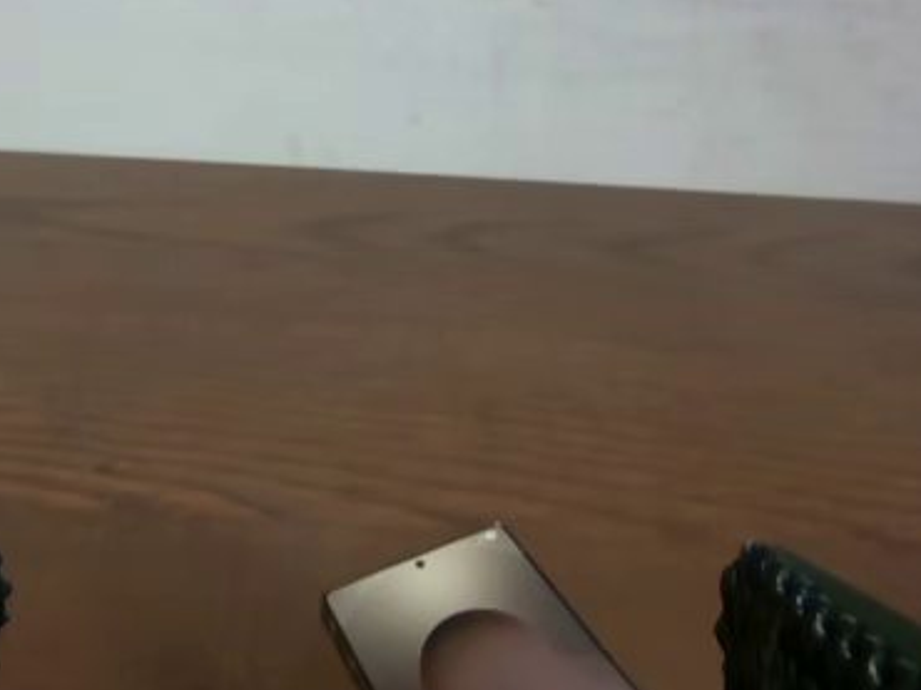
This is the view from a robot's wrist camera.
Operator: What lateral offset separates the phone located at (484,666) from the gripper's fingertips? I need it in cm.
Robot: Right by 3.9 cm.
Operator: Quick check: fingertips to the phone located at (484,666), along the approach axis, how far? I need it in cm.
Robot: 11.0 cm.
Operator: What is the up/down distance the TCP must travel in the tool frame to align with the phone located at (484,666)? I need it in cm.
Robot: Down by 14.6 cm.
